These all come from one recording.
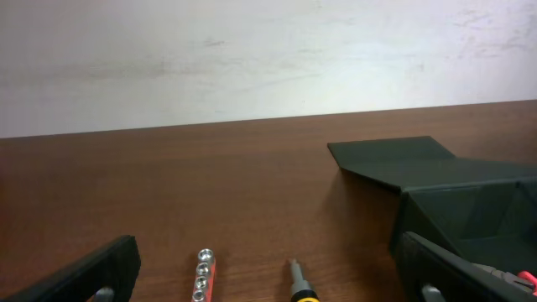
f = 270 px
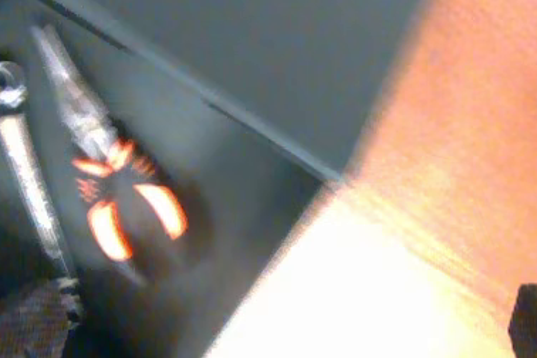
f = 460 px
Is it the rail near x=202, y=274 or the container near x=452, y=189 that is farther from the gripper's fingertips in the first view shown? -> container
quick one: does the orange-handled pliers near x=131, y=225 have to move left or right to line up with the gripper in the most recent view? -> right
